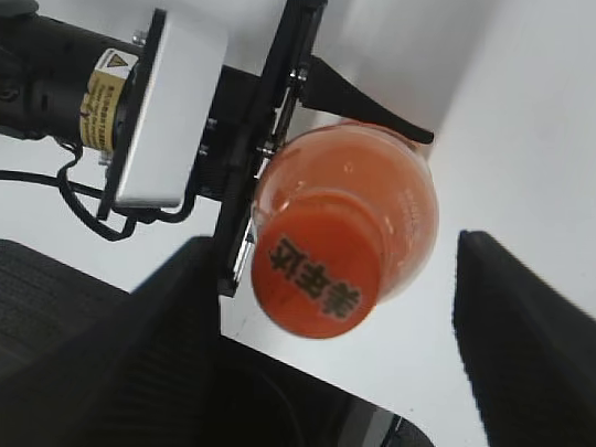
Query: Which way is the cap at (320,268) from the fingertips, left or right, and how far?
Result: 4 millimeters left, approximately.
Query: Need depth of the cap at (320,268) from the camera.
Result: That's 117 millimeters.
